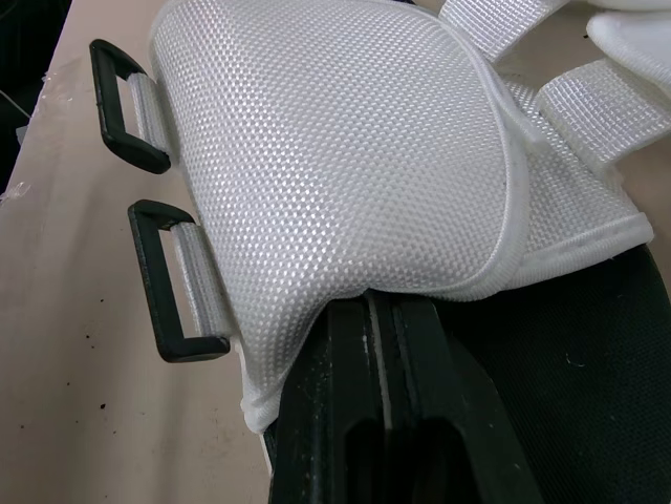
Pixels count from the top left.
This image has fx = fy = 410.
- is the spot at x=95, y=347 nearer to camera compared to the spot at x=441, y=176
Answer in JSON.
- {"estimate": false}
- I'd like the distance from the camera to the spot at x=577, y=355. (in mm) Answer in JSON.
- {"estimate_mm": 98}
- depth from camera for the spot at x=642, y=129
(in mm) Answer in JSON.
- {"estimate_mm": 106}
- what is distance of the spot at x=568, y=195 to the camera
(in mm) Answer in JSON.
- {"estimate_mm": 105}
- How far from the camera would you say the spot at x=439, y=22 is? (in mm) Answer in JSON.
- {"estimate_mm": 116}
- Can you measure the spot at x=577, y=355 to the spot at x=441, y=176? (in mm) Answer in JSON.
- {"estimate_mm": 56}
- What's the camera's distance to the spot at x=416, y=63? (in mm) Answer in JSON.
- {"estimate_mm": 104}
